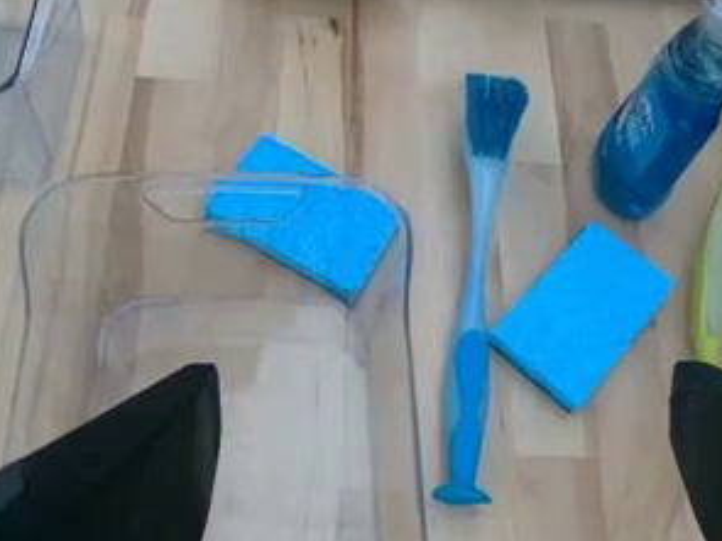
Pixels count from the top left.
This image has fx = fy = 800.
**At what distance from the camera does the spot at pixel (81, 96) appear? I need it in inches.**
19.7 inches

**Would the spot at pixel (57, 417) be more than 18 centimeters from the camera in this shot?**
Yes

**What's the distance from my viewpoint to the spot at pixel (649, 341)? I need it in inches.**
18.1 inches

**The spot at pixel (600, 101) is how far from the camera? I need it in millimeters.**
538 millimeters

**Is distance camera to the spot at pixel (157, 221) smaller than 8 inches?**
No

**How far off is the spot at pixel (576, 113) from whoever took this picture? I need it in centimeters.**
53.1 centimeters

